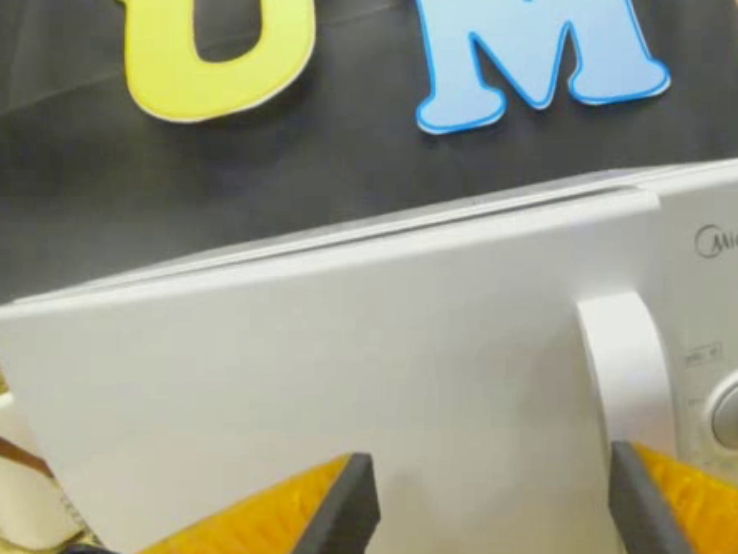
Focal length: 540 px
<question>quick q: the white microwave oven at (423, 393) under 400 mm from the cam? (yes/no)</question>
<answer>yes</answer>
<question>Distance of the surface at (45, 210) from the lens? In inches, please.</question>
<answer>I'd say 27.4 in.</answer>
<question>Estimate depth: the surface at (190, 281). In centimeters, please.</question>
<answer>Its depth is about 19.9 cm.</answer>
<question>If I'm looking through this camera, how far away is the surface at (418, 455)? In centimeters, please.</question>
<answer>That's 19.4 cm.</answer>
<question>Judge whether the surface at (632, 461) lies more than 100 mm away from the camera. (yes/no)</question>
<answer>yes</answer>
